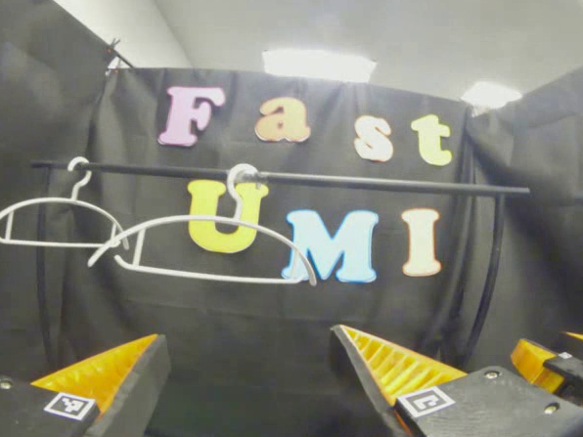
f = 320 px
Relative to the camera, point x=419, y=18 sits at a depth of 1.86 m.
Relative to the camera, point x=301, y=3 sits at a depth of 1.88 m.
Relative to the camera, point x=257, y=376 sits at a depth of 1.12 m.
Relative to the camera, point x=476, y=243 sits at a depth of 1.19 m.
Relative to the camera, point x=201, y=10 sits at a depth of 1.97 m.
